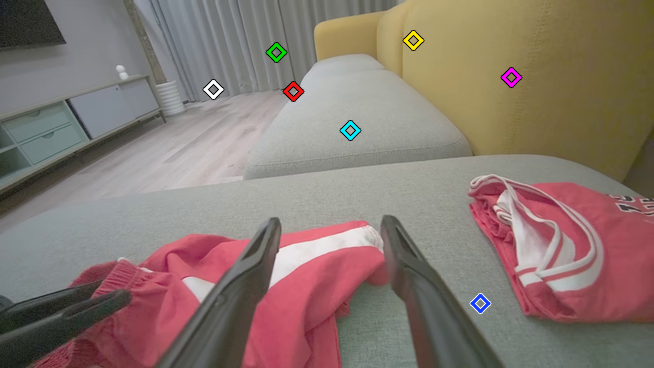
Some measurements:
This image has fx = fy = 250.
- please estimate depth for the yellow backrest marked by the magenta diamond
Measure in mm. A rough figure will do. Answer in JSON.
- {"answer_mm": 462}
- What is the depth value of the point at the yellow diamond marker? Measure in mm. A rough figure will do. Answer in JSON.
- {"answer_mm": 1117}
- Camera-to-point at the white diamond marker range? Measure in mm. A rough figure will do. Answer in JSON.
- {"answer_mm": 3522}
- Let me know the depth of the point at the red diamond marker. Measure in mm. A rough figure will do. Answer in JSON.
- {"answer_mm": 3193}
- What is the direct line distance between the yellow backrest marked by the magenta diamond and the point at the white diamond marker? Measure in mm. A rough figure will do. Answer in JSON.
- {"answer_mm": 3886}
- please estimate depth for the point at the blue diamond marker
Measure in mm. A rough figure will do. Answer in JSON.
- {"answer_mm": 197}
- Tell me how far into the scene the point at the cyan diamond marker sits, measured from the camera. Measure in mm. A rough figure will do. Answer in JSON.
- {"answer_mm": 629}
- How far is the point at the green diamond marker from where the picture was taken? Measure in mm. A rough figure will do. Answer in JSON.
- {"answer_mm": 3214}
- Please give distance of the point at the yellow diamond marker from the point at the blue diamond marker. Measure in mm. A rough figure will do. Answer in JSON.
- {"answer_mm": 1260}
